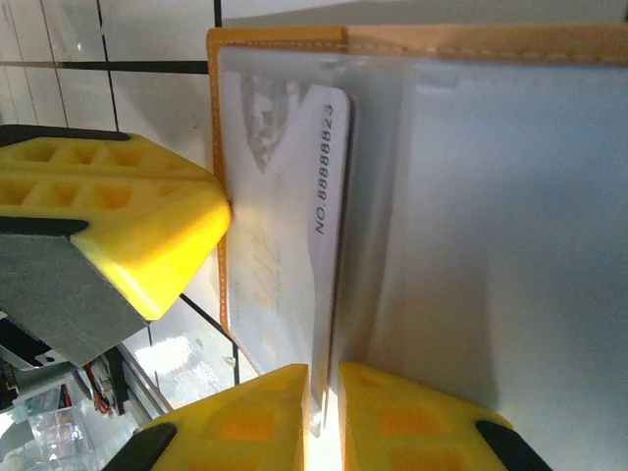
Checking: how far is the pale credit card near (x=289, y=196) from my camera right now? Tell me briefly. Answer: Depth: 9.3 cm.
The spot at pixel (x=362, y=307) is how far from the camera? Tell me briefly. Answer: Around 8.8 cm.
Calculate the distance from the pale credit card near (x=289, y=196) to the spot at pixel (x=529, y=397). Tell me briefly. Answer: Roughly 6.3 cm.
distance from the spot at pixel (x=243, y=14) to the spot at pixel (x=230, y=148)? Tell me briefly. Answer: roughly 3.5 cm
How far off is the spot at pixel (x=243, y=14) from whoever took this picture? Tell me briefly. Answer: I'd estimate 10.2 cm.
Distance from the spot at pixel (x=318, y=297) to the spot at pixel (x=104, y=190)? Tell me briefly. Answer: approx 6.4 cm
Please estimate how far the spot at pixel (x=118, y=308) lies from the spot at pixel (x=362, y=307). Tell me briefly. Answer: Close to 6.5 cm.
